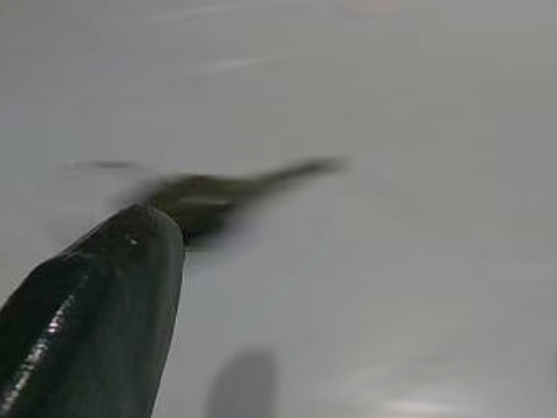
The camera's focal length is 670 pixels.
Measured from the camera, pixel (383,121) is 30 centimeters away.
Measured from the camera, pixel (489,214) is 23 centimeters away.
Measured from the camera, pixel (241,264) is 21 centimeters away.
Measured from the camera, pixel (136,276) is 8 centimeters away.
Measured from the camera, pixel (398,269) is 20 centimeters away.
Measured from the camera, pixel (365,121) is 30 centimeters away.
